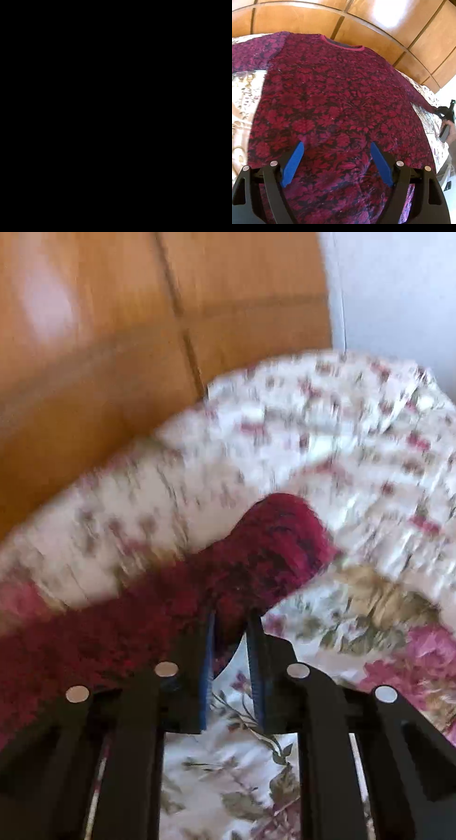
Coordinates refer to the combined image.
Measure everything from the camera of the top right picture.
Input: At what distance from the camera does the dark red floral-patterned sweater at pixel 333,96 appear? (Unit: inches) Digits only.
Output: 6.6
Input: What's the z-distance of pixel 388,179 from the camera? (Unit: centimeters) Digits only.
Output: 6.4
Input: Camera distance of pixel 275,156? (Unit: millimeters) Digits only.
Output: 92
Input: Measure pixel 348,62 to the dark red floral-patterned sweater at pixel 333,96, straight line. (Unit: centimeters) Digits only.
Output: 12.9
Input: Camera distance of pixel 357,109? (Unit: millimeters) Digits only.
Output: 171
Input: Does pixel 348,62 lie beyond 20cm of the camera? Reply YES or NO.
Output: YES
